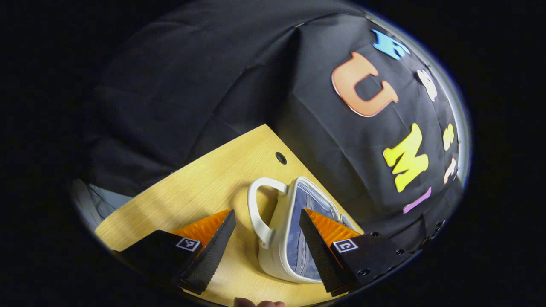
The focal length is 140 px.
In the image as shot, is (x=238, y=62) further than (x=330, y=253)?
Yes

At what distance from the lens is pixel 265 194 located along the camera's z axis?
25.3cm

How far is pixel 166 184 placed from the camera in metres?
0.129

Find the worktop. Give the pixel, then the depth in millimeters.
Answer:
(192, 191), 154 millimeters

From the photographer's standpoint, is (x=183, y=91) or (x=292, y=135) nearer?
(x=183, y=91)

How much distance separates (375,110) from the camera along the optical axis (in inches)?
16.06

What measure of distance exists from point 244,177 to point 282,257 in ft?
0.575

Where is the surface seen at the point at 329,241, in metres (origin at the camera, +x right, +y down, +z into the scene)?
(0.042, 0.071, 0.076)

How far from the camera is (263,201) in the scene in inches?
9.28

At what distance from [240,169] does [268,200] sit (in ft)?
0.277

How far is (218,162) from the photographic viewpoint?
0.224 m

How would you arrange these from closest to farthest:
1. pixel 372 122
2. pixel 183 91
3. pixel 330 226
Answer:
pixel 330 226
pixel 183 91
pixel 372 122

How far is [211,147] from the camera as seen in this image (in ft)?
2.067

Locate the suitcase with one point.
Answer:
(279, 238)

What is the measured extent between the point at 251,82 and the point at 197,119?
10.91 inches

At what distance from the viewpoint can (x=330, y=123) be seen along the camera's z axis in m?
0.478

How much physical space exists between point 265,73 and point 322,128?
32.7 centimetres

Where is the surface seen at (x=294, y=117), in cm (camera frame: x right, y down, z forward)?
(8.2, -16.7, 49.9)

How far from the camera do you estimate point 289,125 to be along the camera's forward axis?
516mm
